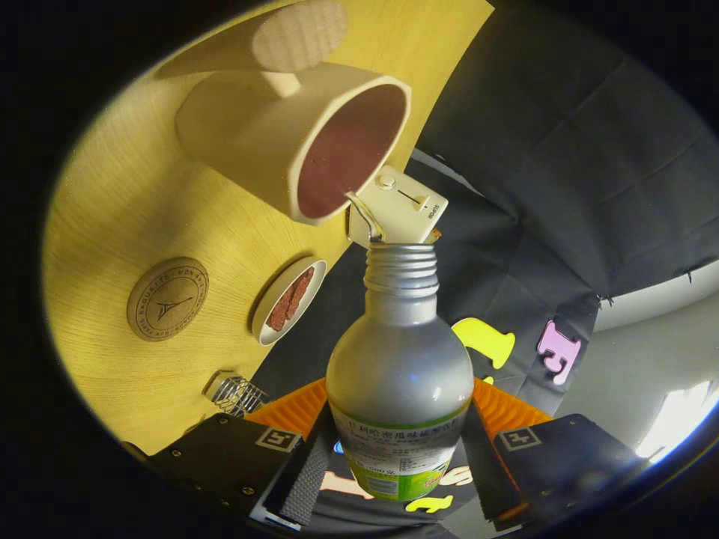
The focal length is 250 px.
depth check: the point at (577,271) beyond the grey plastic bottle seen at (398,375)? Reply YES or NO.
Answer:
YES
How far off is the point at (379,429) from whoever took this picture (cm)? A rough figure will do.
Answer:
Somewhere near 8 centimetres.
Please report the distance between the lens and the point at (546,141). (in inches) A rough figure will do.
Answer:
That's 22 inches.
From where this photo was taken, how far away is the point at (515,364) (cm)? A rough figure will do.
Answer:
It's about 72 centimetres away.
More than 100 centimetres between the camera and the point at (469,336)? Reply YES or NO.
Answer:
NO
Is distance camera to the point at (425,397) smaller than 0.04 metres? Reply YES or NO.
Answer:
NO
